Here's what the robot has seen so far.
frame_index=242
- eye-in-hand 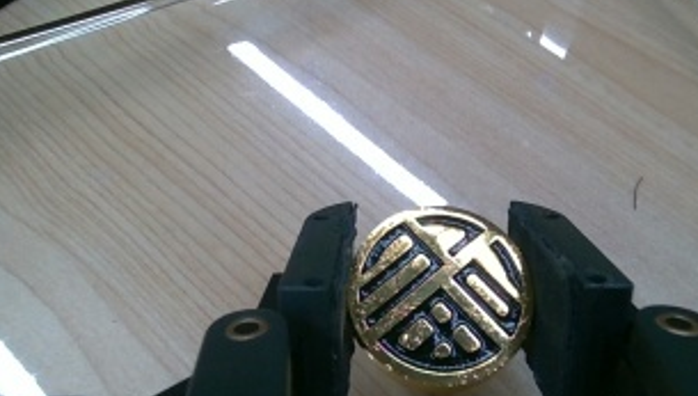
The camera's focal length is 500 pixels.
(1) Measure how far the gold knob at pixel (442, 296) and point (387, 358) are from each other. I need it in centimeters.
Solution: 1.3 centimetres
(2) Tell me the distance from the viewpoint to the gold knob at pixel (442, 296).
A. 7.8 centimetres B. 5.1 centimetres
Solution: A
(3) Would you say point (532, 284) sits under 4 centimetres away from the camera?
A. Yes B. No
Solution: B
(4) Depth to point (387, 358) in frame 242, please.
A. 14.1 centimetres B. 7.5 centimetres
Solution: B
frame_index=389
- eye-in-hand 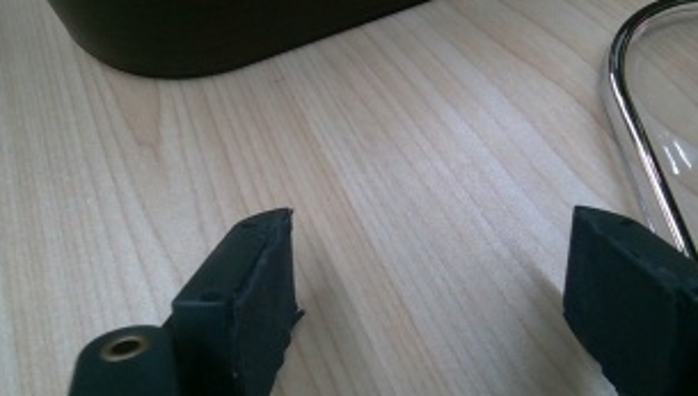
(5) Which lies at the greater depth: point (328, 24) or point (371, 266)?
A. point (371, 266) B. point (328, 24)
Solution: B
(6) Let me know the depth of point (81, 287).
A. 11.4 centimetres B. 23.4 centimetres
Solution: A
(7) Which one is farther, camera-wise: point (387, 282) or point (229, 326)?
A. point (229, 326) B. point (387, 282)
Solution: B
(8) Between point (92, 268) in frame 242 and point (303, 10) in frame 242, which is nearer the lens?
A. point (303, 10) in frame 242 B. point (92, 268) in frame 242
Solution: B
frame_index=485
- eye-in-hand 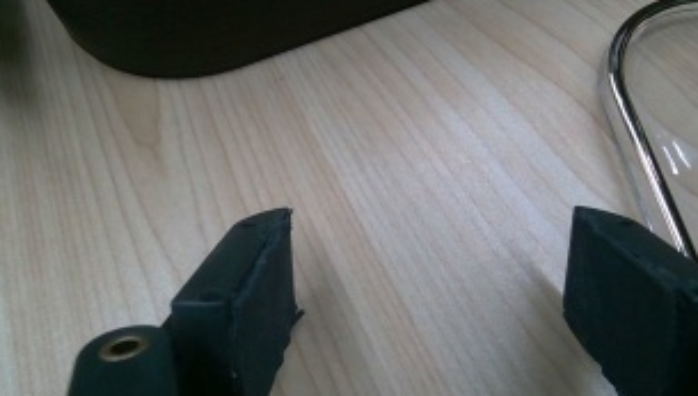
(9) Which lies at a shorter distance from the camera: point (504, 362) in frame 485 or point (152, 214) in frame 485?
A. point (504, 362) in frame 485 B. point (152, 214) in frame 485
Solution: A
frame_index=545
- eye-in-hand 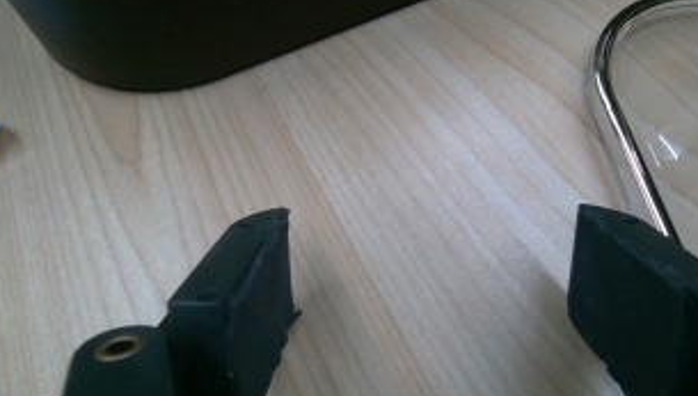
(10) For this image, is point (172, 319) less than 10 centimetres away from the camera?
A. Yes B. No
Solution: A
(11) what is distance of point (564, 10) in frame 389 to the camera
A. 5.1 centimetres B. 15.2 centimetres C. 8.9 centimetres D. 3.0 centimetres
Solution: B
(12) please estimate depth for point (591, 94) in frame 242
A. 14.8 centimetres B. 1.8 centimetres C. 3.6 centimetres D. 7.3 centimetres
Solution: A
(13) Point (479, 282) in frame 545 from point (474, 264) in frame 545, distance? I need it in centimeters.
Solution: 0.4 centimetres
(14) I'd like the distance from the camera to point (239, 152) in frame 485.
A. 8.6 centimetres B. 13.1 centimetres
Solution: B
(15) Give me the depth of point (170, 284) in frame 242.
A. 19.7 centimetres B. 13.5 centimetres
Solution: B
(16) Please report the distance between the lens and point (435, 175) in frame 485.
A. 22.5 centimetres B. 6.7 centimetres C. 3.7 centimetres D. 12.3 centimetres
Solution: D
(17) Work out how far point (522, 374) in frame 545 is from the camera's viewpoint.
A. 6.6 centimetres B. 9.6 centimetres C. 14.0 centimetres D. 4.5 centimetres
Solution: B
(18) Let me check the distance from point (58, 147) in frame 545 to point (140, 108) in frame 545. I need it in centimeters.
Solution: 2.3 centimetres
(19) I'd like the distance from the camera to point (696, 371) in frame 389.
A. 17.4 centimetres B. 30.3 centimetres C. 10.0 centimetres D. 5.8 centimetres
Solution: D
